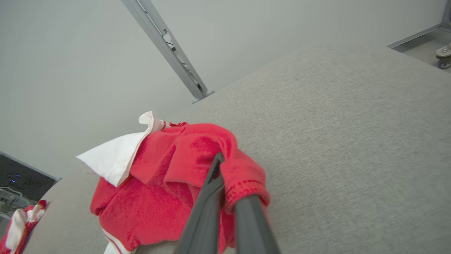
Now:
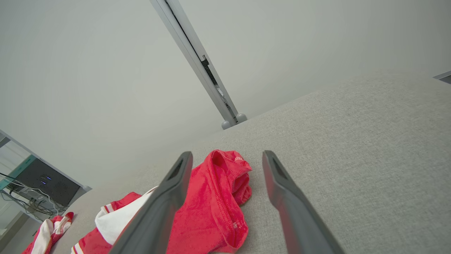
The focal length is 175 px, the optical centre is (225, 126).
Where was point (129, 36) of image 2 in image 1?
[81, 12]
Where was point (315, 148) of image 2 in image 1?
[266, 111]
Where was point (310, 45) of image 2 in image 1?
[272, 17]
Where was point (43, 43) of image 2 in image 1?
out of view
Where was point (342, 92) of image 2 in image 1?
[295, 60]
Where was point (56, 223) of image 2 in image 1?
[29, 211]
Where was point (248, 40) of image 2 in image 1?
[209, 13]
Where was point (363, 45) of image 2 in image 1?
[321, 16]
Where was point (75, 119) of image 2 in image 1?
[35, 107]
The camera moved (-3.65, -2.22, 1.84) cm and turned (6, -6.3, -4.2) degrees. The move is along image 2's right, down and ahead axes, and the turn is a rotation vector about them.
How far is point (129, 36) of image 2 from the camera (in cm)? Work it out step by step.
In image 1: (81, 12)
Lens distortion: too large to triangulate
Depth by eye ≈ 55.7 cm
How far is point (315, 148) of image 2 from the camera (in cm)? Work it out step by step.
In image 1: (266, 111)
Lens distortion: small
Corrected for the turn = (266, 111) rotated by (-6, 6.3, 4.2) degrees = (287, 133)
Shift in x = 287 - 315 = -28 px
Pixels from centre = 287 - 225 = 62 px
Depth = (focal length · move right - pixels from centre · move ahead) / shift = (175 · (-3.65) - 62 · 1.84) / (-28) = (-638.75 - 114.08) / (-28) = -752.83 / (-28) = 26.9 cm
